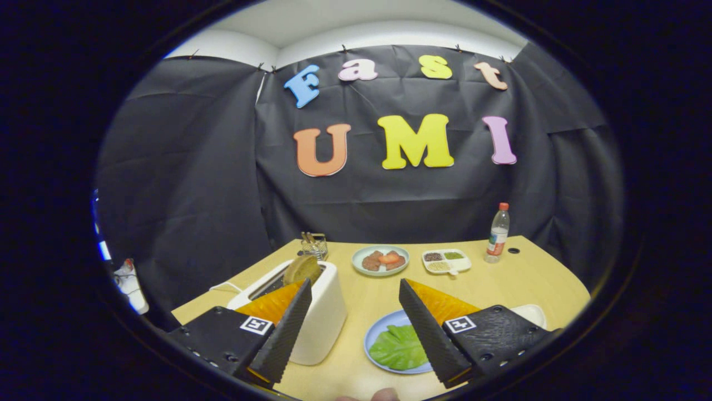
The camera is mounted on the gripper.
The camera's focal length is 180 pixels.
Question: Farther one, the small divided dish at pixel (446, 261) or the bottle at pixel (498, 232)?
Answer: I'd go with the small divided dish.

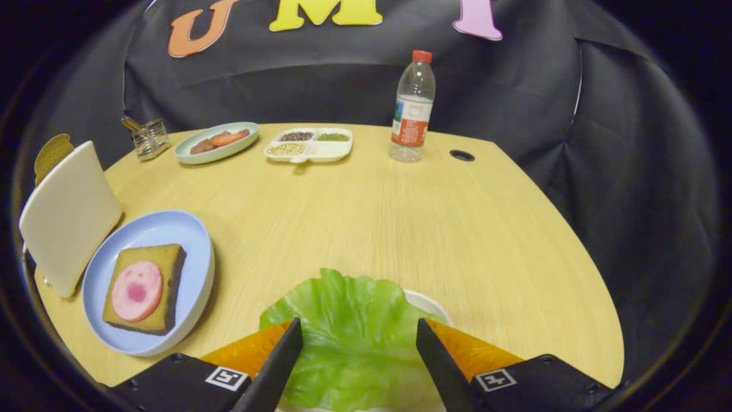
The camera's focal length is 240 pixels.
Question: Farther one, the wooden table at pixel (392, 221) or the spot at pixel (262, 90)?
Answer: I'd go with the spot at pixel (262, 90).

